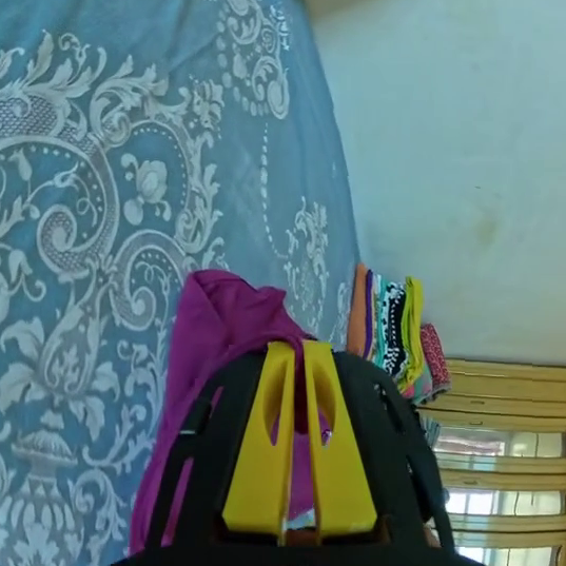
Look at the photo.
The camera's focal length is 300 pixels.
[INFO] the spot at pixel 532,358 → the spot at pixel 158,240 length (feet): 9.5
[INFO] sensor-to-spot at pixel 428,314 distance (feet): 6.3
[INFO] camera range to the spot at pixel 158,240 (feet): 1.0
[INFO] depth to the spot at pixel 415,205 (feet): 4.1
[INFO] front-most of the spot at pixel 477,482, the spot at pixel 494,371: spot at pixel 477,482
